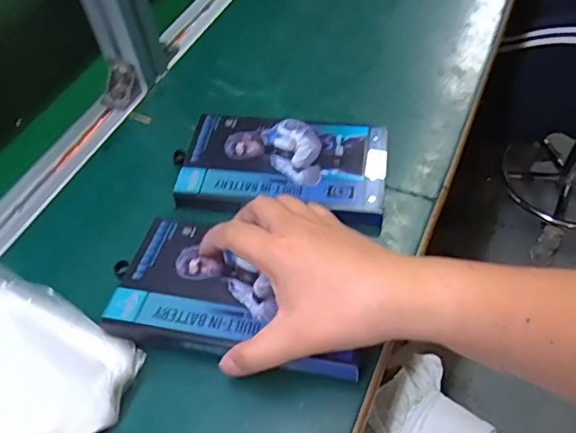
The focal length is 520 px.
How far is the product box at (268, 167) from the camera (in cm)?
43.2
